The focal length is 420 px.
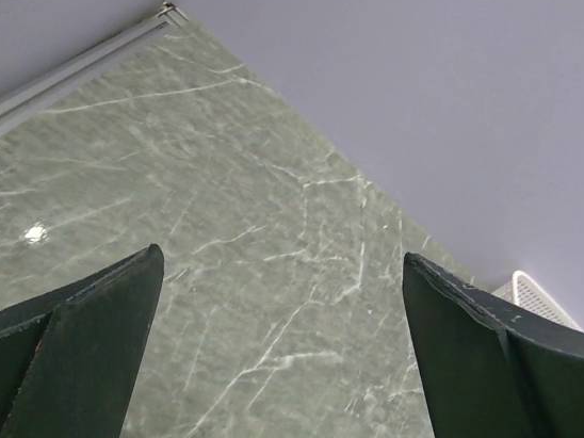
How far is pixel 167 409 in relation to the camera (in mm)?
392

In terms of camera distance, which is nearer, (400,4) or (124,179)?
(124,179)

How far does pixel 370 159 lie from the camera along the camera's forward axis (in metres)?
0.805

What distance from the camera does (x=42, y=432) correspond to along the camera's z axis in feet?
0.273

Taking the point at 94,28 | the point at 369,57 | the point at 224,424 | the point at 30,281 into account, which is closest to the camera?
the point at 30,281

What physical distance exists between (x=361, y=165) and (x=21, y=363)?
778 mm

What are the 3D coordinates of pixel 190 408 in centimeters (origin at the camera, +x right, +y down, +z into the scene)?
(-9.8, 18.3, 40.5)

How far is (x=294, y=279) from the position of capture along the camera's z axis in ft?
1.881

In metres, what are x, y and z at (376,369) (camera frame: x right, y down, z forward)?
(0.120, 0.212, 0.589)

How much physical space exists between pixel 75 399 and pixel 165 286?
366 mm

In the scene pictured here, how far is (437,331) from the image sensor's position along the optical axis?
11.3 cm

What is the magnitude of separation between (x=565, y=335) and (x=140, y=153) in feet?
1.651

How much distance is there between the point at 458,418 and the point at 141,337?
9.4cm

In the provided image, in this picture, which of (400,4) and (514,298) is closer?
(400,4)

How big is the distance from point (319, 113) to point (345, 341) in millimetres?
416

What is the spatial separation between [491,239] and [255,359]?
597 millimetres

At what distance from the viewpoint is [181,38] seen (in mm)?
670

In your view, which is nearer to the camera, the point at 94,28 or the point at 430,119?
the point at 94,28

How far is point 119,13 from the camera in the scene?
57.2 centimetres

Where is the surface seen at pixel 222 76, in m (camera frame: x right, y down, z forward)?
(-0.116, -0.238, 0.689)

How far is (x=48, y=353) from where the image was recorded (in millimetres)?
84

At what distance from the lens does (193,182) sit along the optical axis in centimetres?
54.2

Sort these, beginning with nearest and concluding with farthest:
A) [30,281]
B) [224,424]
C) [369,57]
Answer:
[30,281] < [224,424] < [369,57]
